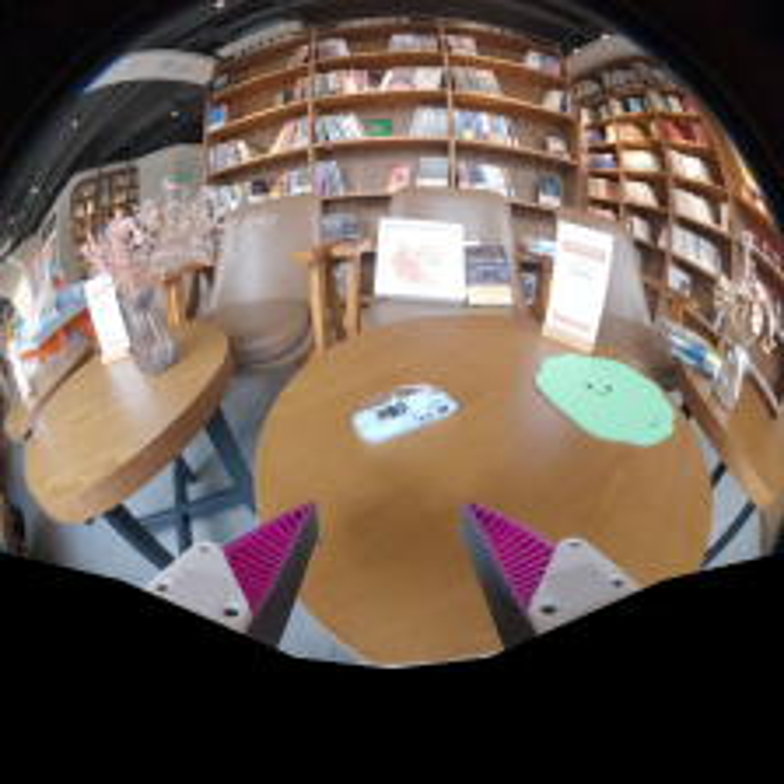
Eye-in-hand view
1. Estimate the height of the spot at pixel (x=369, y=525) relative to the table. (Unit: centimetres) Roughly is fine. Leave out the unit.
0
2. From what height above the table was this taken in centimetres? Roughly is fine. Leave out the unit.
22
